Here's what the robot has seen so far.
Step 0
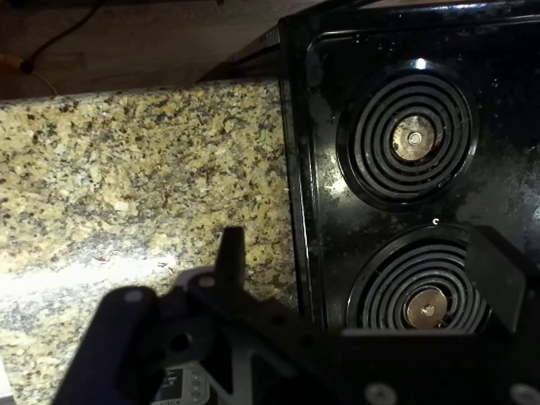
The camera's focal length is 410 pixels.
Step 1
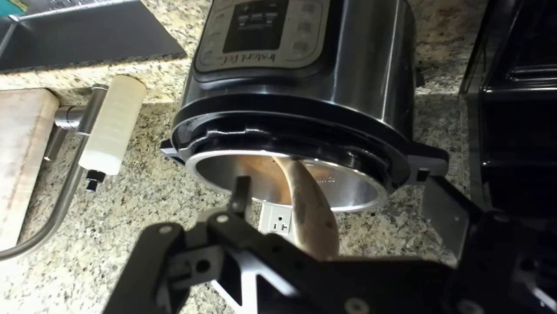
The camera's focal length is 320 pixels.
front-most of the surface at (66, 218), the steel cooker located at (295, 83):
steel cooker located at (295, 83)
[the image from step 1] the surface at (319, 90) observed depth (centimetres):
22.3
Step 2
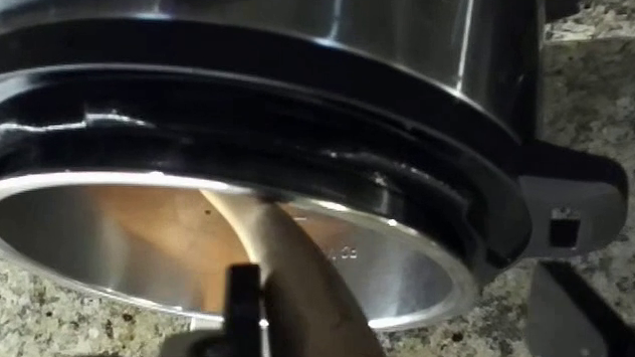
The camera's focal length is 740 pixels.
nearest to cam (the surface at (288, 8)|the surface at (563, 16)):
surface at (288, 8)
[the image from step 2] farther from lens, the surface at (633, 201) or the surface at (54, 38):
surface at (633, 201)
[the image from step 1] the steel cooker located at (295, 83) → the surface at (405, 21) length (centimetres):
14.7
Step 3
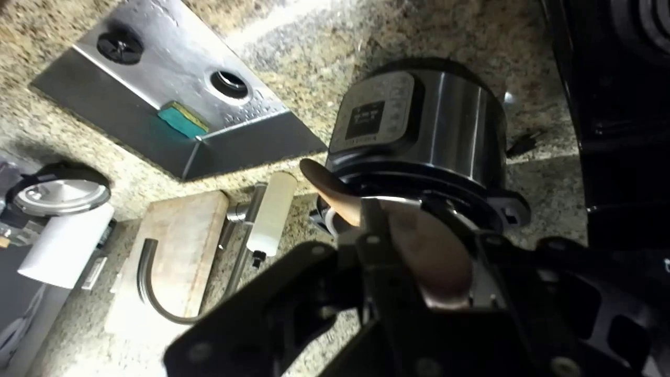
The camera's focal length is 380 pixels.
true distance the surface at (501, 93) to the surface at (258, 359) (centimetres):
52.4
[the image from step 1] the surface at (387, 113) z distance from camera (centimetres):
24.6
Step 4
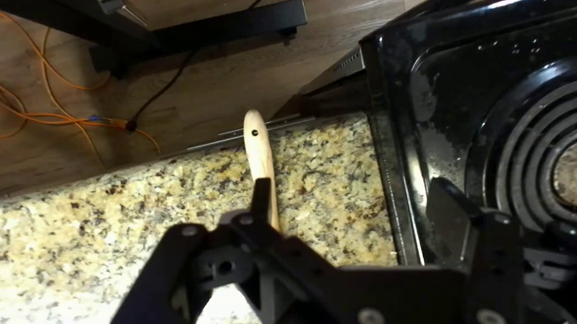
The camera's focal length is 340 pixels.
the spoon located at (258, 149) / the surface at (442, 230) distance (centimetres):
19.6
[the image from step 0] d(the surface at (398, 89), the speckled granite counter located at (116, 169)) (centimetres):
35.4
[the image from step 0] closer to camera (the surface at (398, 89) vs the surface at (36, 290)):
surface at (398, 89)
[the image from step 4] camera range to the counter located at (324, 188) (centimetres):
34.5
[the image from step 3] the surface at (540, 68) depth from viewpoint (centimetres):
47.1
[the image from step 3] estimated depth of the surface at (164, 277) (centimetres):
98.7
